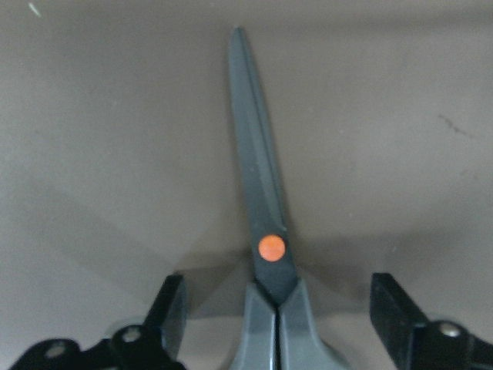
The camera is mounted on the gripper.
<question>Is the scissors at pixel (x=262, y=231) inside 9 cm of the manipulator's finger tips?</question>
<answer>yes</answer>
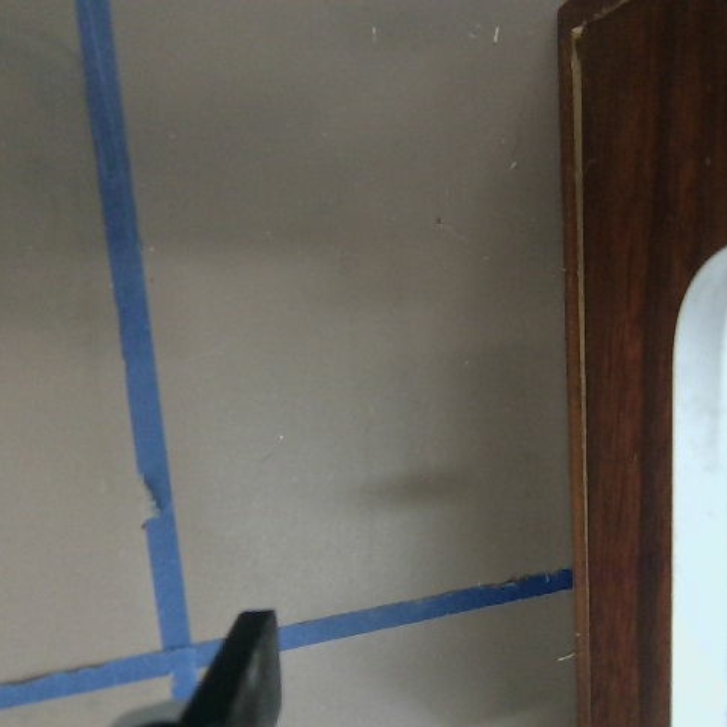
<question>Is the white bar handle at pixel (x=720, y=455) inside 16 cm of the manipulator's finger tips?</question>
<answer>yes</answer>
